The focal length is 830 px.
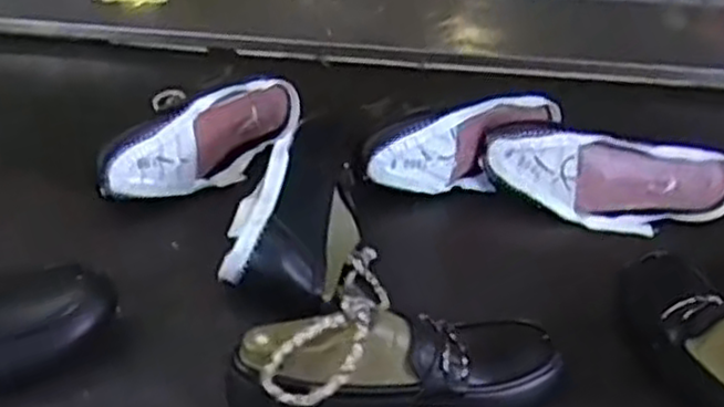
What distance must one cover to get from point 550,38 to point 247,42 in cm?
62.4

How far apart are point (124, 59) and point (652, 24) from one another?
32.69 inches

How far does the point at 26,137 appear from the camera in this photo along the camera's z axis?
0.88m

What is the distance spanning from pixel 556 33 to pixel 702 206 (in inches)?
27.22

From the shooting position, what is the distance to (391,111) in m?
0.95

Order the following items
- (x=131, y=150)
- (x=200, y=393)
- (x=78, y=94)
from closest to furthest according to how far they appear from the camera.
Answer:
(x=200, y=393), (x=131, y=150), (x=78, y=94)

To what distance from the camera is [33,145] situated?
2.849 feet

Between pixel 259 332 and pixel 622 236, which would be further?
pixel 622 236

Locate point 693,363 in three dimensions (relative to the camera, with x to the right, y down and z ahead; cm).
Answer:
(23.1, 11.1, 58.2)

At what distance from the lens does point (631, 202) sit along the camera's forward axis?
814 mm

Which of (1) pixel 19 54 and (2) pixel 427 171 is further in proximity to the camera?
(1) pixel 19 54

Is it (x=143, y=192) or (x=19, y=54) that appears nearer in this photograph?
(x=143, y=192)

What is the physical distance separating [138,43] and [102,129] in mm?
205

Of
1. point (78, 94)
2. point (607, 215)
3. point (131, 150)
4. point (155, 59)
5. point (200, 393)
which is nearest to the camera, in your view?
point (200, 393)

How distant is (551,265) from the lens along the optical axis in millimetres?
765

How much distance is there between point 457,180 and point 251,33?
38.2cm

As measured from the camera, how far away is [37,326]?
1.930ft

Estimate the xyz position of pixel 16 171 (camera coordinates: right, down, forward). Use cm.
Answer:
(-34.8, -3.2, 83.4)

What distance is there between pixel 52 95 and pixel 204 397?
49.4 cm

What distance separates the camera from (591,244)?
2.552 ft

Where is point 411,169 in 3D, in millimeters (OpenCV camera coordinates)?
(47, -32, 802)

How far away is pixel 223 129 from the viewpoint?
80.9cm

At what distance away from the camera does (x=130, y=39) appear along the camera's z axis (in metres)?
1.05
